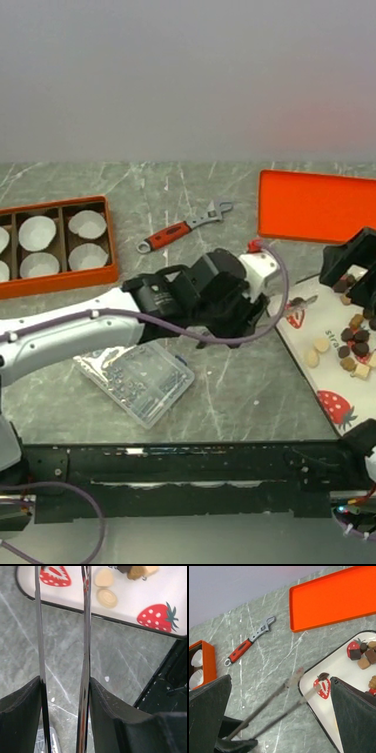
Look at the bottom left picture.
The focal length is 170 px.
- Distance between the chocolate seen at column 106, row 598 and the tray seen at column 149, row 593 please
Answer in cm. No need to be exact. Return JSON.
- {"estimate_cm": 9}
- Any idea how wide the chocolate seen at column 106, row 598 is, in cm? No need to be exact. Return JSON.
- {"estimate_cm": 3}
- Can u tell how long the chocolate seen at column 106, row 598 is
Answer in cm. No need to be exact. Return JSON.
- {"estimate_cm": 4}
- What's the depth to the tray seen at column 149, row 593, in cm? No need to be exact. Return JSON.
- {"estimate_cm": 32}
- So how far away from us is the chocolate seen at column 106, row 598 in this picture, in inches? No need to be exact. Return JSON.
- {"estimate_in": 12}
